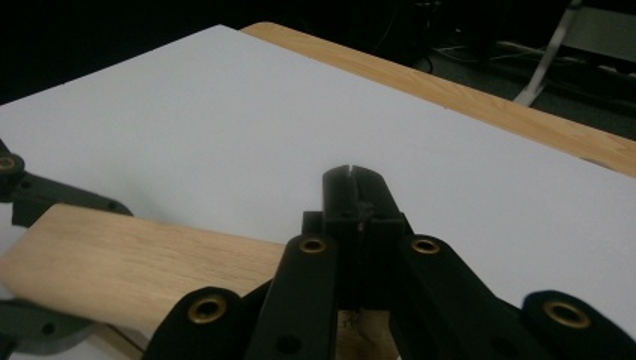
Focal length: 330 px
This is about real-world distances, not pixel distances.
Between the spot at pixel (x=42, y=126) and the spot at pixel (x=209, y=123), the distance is 18.2 cm.
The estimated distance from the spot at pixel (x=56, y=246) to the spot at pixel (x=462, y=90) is 44.6 cm.
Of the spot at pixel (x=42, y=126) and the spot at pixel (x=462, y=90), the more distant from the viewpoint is the spot at pixel (x=462, y=90).
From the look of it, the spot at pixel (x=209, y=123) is 35.0 cm from the camera.
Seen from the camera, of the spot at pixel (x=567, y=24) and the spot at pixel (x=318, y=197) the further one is the spot at pixel (x=567, y=24).
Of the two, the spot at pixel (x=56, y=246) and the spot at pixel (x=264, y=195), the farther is the spot at pixel (x=264, y=195).
